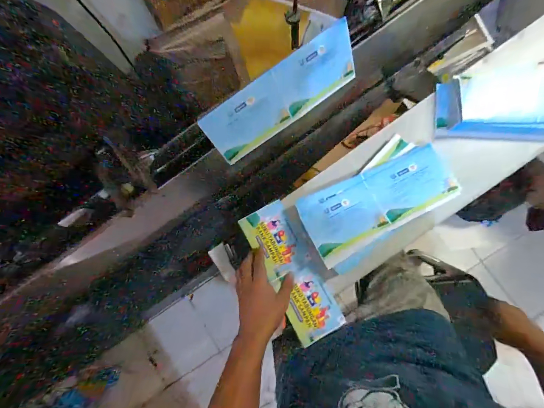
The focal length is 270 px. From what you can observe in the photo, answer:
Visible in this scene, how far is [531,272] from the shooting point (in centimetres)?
119.4

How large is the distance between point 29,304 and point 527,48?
116.7cm

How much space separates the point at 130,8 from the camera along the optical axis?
2.440ft

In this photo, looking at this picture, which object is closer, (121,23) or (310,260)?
(310,260)

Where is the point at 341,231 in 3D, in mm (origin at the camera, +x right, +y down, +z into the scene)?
(143, 56, 549)

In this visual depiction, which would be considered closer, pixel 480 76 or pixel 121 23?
pixel 480 76

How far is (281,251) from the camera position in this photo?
591mm

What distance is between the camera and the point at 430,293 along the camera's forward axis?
52.4cm

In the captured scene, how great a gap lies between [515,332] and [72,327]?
86.5 cm

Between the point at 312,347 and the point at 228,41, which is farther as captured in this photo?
the point at 228,41

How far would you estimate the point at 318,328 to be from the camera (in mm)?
569

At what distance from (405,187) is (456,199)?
0.800 metres

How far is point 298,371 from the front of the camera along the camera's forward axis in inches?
21.09

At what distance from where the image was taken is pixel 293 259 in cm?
59.0

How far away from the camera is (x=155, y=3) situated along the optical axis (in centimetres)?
77.6

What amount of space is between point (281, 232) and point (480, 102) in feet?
1.981

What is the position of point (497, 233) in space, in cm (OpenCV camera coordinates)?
(98.2, 13.0, 116.0)

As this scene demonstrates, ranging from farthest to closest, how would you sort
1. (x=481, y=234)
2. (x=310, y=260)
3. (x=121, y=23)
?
(x=481, y=234), (x=121, y=23), (x=310, y=260)

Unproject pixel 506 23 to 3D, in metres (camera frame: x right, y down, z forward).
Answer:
(1.005, -0.773, 1.144)

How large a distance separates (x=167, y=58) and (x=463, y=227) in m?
1.356

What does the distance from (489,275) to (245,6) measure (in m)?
1.442

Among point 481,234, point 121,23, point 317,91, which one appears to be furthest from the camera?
point 481,234

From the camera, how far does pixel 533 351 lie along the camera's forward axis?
0.412 metres
